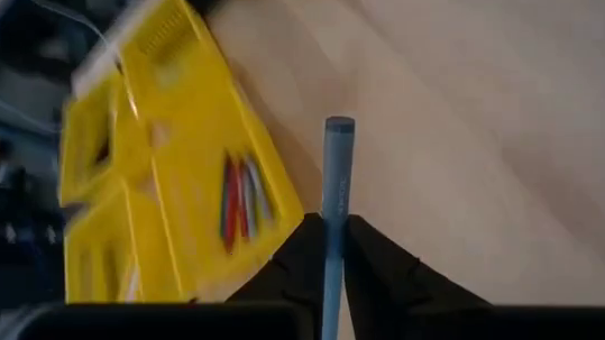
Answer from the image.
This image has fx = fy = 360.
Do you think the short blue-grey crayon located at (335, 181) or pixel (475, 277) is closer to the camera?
The short blue-grey crayon located at (335, 181)
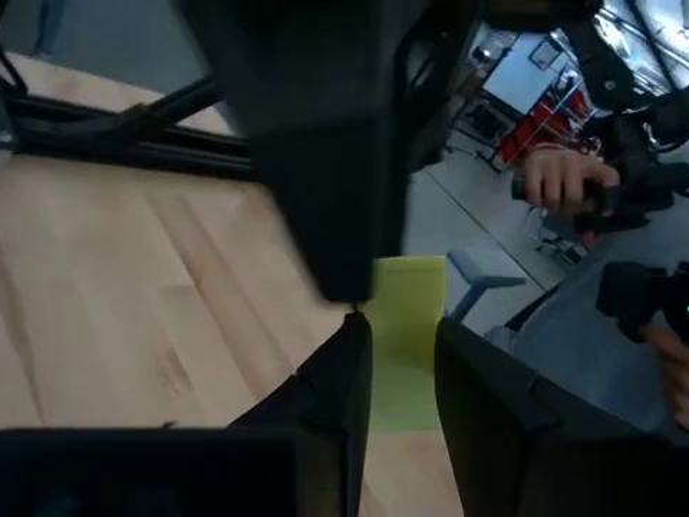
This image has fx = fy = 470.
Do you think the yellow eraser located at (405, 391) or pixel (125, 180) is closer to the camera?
The yellow eraser located at (405, 391)
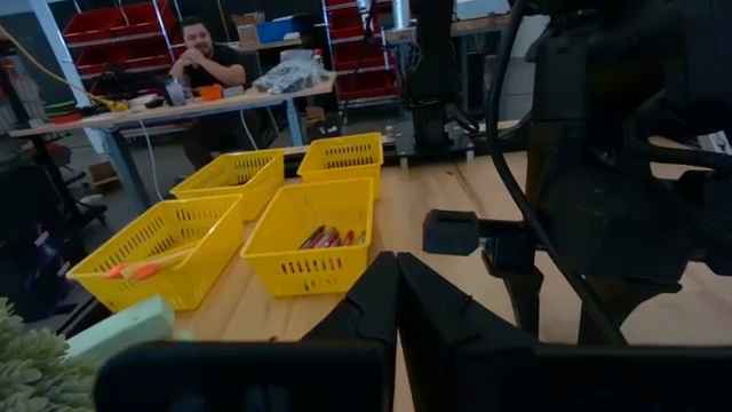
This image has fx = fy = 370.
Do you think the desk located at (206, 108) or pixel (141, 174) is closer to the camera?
The desk located at (206, 108)
